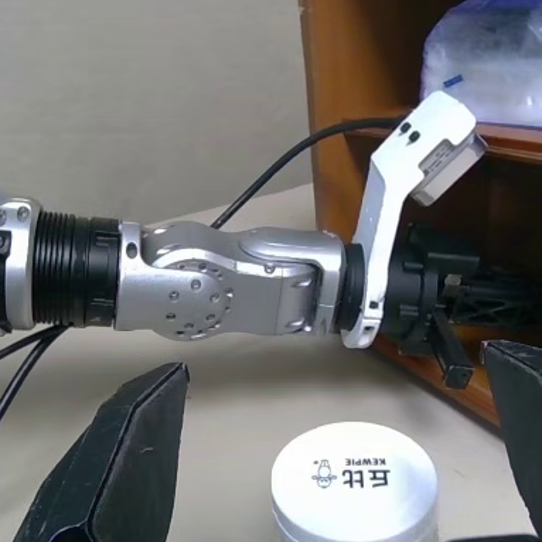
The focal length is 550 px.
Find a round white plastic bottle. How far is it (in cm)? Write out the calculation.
Location: (354, 486)
Edges: (273, 505), (436, 493)
Size in the image = sqrt((436 - 273)^2 + (505 - 493)^2) = 163 px
True size: about 4.9 cm
Depth = focal length * true size / size in the image = 550 * 4.9 / 163 = 16.5 cm
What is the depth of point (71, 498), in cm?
6.9
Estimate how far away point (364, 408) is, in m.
0.35
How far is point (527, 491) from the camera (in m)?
0.09
